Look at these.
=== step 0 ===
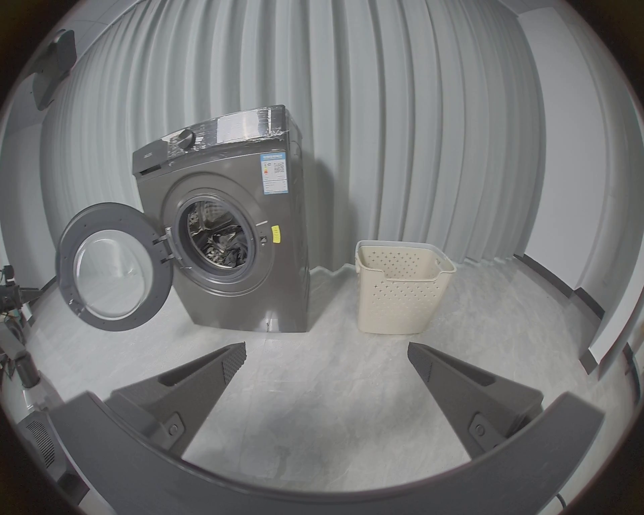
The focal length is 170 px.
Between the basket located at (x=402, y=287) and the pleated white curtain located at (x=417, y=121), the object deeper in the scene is the pleated white curtain.
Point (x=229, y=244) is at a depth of 71.1 cm.
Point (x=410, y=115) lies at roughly 73.9 cm from the camera.
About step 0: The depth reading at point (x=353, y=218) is 107.5 cm.
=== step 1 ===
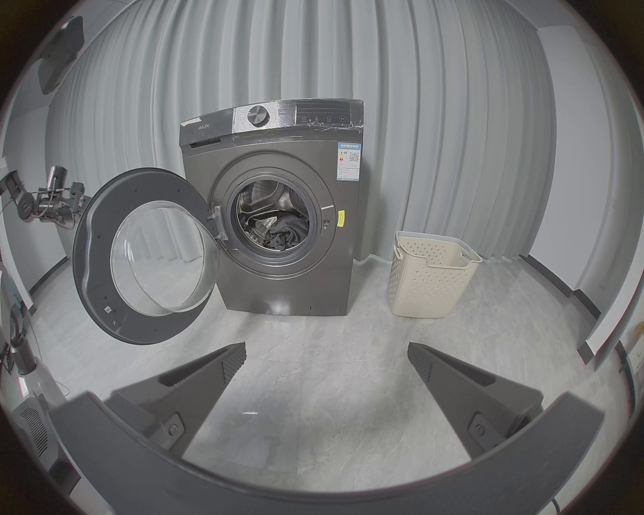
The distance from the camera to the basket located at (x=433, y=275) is 64.7 cm.
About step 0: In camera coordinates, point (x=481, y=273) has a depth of 110.2 cm.
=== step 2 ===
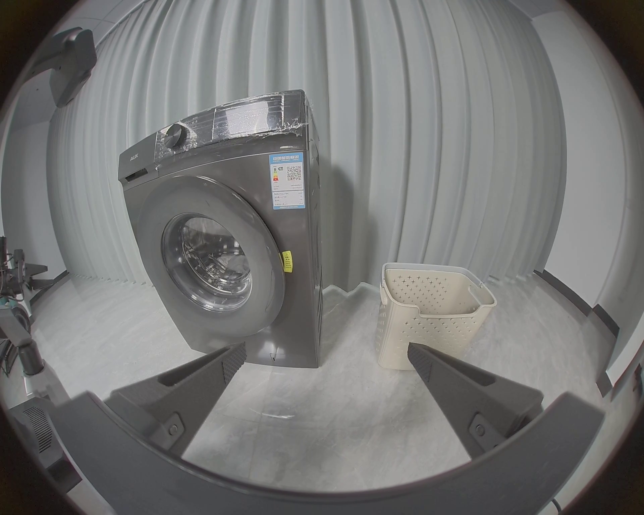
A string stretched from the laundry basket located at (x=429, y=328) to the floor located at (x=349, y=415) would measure 38.3 cm.
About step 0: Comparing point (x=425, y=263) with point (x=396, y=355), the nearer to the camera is point (x=396, y=355).
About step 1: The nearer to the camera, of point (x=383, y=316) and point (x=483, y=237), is point (x=383, y=316).
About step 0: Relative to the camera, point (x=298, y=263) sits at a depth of 57.1 cm.
